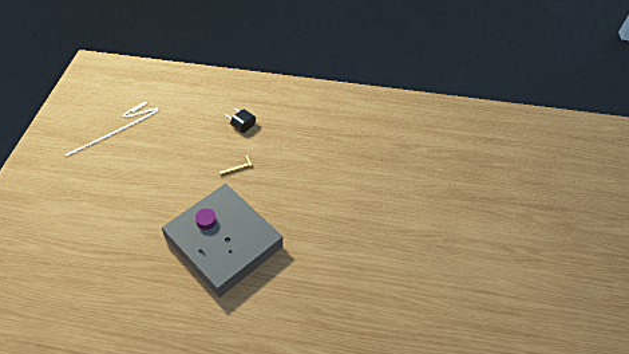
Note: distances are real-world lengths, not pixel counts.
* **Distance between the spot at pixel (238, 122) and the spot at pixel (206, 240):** 211mm
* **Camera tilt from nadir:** 38°
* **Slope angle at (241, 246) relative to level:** 0°
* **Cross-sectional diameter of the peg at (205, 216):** 26mm
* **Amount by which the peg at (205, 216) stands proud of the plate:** 12mm
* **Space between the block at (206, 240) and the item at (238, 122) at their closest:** 111mm
